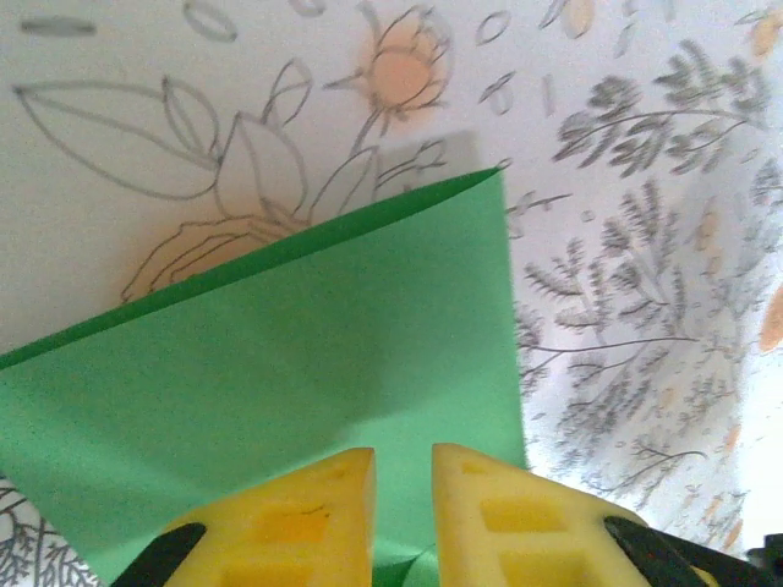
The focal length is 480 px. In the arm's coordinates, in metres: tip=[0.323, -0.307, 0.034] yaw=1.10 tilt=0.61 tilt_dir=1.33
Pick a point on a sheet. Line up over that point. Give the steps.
Sheet: at (306, 355)
Spot straight below the gripper: (365, 431)
Offset right in the picture ≈ -0.013 m
Offset up in the picture ≈ 0.023 m
Picture right, in the arm's axes = (cos(yaw), sin(yaw)) = (cos(1.10), sin(1.10)) = (0.454, 0.891)
Picture up, in the arm's axes = (-sin(yaw), cos(yaw)) = (-0.891, 0.454)
Move = offset right × picture right + offset up × picture up = -0.013 × (0.454, 0.891) + 0.023 × (-0.891, 0.454) = (-0.026, -0.001) m
Goal = tip + move = (0.323, -0.307) + (-0.026, -0.001) = (0.297, -0.308) m
Length of the move = √((-0.026)² + (-0.001)²) = 0.026 m
Lined up before moving (within 0.02 m)? 0.026 ≥ 0.02, so no
